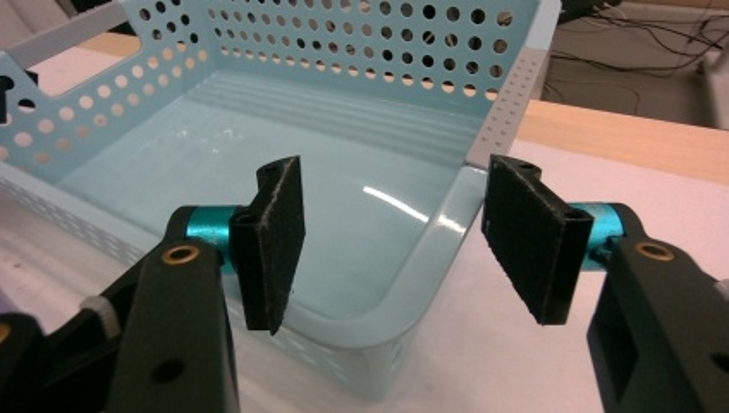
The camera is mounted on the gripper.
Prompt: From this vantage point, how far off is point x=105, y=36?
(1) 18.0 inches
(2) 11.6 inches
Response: 1

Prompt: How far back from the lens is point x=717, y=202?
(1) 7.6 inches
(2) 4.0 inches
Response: 1

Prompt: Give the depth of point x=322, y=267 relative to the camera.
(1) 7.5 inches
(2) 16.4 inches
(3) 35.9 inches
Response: 1

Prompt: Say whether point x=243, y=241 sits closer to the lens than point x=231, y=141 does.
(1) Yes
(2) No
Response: 1

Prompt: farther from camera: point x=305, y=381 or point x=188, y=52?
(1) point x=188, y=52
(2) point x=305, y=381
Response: 1

